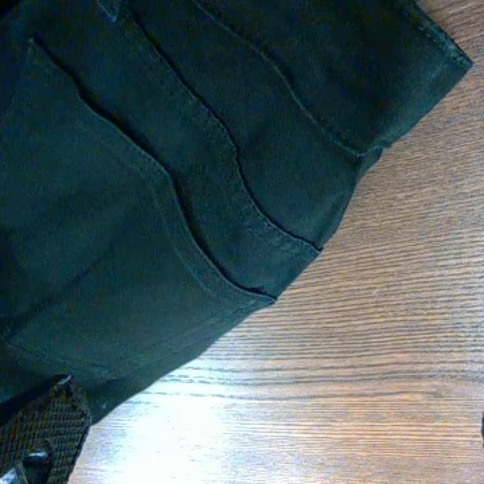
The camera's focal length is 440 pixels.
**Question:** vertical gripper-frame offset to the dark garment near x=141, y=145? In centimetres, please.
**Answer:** Should be 2.9 cm up.

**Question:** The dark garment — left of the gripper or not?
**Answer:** Yes.

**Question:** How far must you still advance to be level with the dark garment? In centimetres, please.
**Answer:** Approximately 11.9 cm.

